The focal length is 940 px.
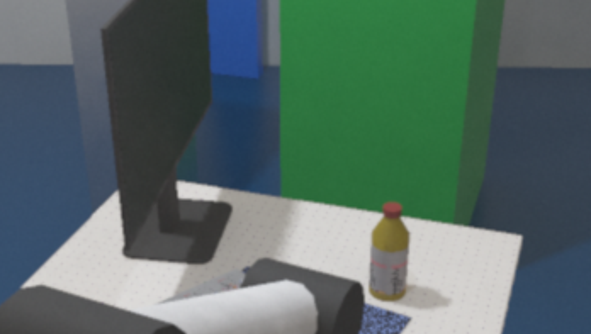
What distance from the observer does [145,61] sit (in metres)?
1.473

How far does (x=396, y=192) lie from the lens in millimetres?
2922

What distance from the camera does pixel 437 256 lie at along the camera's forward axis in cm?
169.5

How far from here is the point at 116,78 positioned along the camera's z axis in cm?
134.0

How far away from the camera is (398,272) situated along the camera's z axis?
1.546m
